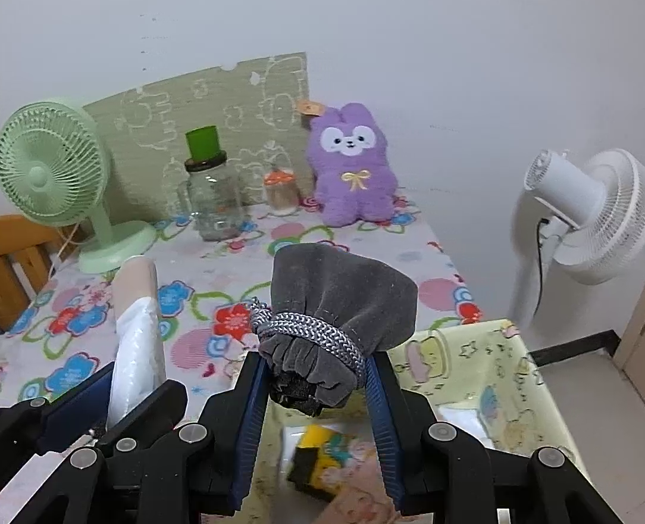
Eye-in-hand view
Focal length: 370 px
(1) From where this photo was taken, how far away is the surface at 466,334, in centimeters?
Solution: 24 centimeters
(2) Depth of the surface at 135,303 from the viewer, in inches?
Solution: 6 inches
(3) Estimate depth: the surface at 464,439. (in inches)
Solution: 3 inches
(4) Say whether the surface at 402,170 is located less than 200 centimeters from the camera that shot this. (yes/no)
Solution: yes
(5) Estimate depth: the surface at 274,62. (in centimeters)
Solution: 59 centimeters
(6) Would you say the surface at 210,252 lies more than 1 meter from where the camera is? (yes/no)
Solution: no
